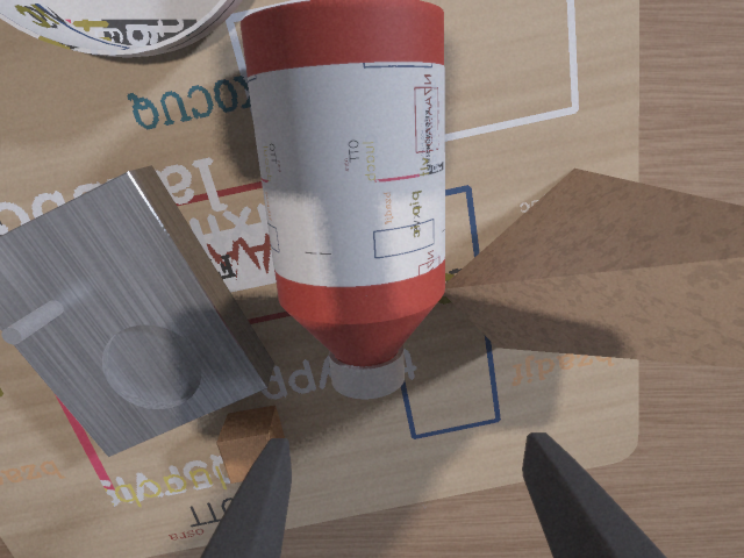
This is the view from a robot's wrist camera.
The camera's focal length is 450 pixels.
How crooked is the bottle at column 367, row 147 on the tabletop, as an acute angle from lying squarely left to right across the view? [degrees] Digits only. 87
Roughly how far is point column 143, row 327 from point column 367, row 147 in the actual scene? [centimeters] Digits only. 12.8
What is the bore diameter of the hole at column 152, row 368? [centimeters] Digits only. 4.1
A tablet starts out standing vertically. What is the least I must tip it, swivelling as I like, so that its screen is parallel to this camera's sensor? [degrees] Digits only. 70
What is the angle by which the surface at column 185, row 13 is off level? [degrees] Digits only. 0
